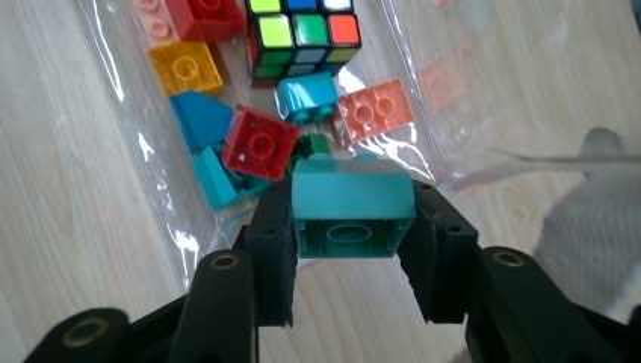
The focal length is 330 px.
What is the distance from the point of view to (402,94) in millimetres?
215

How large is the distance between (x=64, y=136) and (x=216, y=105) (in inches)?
3.70

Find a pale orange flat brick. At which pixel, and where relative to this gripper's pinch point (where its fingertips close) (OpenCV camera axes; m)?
(375, 112), offset (0.027, -0.051, 0.098)

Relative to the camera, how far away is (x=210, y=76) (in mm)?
189

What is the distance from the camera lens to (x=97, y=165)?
0.632 feet

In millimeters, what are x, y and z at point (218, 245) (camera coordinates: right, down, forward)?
(-64, 40, 206)

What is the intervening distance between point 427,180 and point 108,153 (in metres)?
0.210

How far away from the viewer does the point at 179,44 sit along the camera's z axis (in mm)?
183

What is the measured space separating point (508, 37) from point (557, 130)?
3.44 inches

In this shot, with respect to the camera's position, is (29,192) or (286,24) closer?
(286,24)

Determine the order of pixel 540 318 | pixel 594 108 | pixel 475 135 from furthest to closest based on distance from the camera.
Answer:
pixel 594 108, pixel 475 135, pixel 540 318

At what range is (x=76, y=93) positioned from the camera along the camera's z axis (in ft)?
0.628

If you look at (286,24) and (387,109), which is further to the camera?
(387,109)

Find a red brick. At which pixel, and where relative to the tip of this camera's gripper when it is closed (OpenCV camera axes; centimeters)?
(259, 144), offset (-4.1, -2.6, 6.1)

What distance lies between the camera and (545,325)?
0.050 metres

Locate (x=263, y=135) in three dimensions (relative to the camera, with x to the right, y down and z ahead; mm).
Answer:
(-29, -24, 169)

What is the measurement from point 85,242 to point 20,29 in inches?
4.99

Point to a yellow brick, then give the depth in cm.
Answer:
(186, 68), 18.6 cm

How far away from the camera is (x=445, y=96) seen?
249 mm

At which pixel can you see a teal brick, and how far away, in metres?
[351,204], 0.081 metres

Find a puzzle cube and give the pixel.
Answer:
[303,34]

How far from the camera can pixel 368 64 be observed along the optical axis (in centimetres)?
23.4
